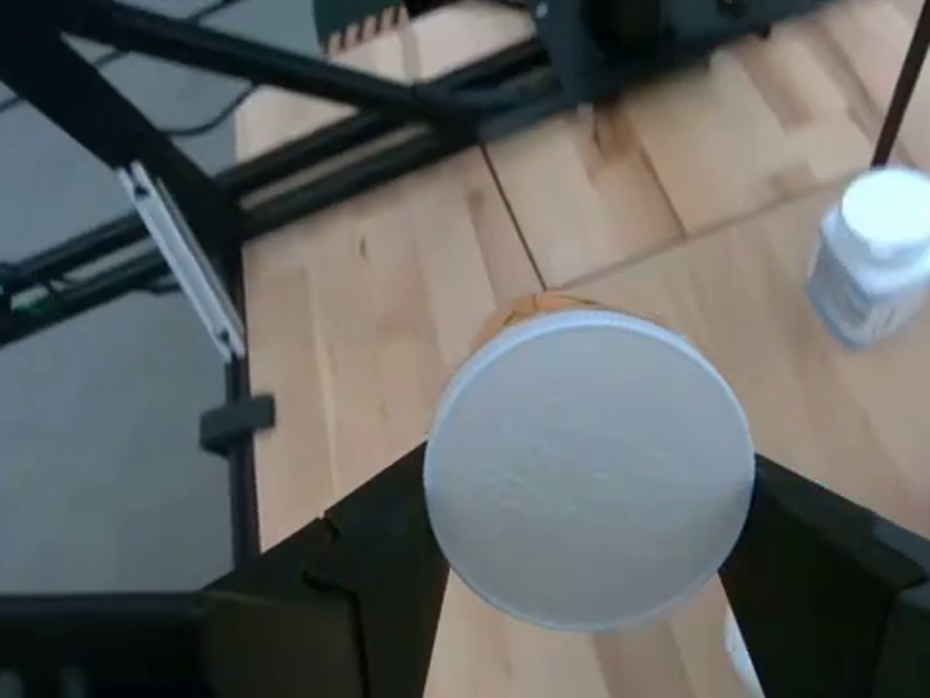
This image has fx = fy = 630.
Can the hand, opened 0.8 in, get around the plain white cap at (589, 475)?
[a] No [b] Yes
a
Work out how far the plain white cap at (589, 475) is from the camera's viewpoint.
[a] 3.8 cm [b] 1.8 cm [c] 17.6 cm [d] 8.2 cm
d
